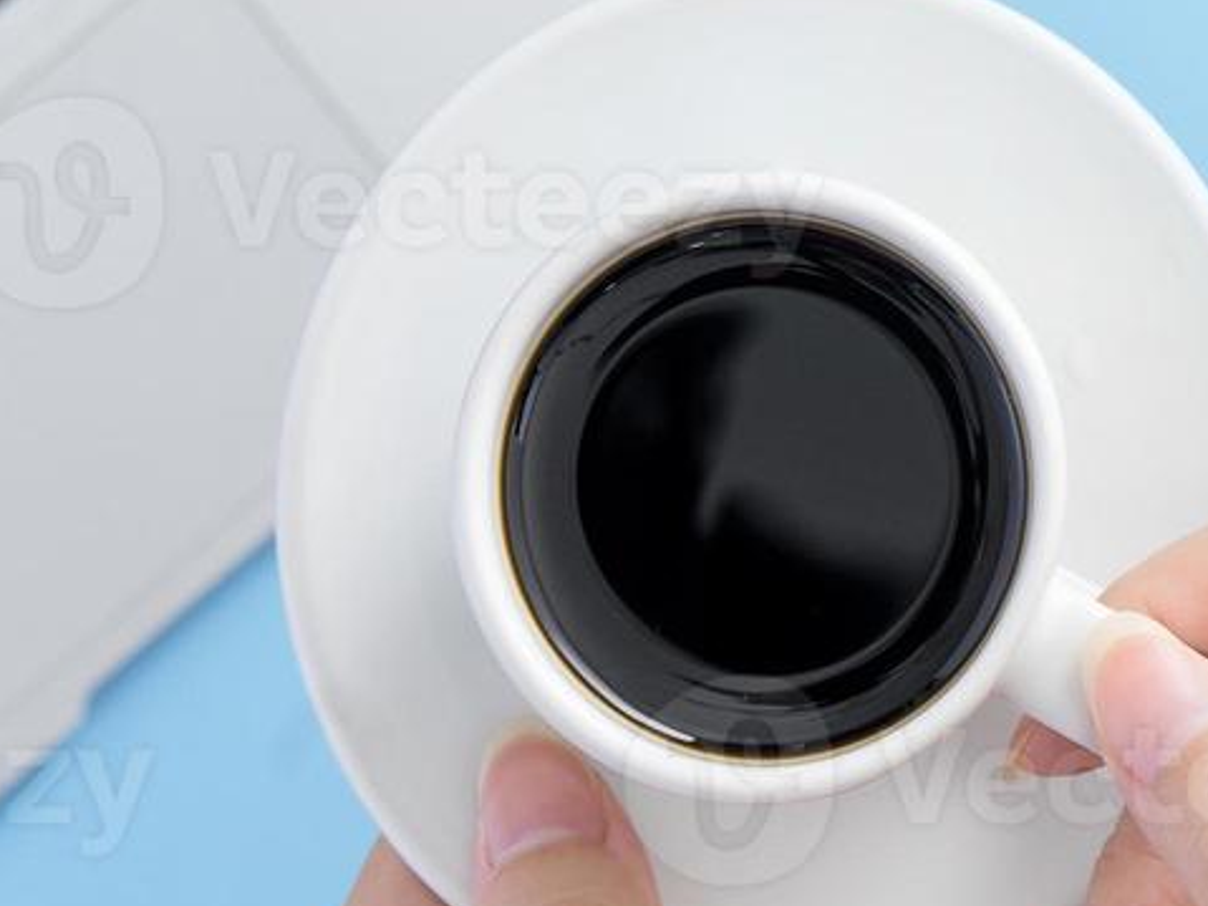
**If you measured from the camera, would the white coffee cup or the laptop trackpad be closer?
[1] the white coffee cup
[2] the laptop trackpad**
[1]

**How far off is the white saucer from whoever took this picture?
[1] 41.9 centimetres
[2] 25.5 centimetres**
[1]

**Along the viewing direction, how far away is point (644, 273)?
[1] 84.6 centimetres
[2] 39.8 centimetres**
[2]

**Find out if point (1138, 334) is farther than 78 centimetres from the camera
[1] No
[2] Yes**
[1]

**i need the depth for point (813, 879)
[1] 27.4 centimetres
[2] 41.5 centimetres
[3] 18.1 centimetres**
[2]

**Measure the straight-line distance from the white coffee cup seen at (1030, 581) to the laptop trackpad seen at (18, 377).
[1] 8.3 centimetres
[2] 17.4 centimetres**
[2]

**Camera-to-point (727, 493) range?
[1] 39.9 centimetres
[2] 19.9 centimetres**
[1]

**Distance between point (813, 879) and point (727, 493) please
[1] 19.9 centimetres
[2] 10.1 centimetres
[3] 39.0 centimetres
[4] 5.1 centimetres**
[4]

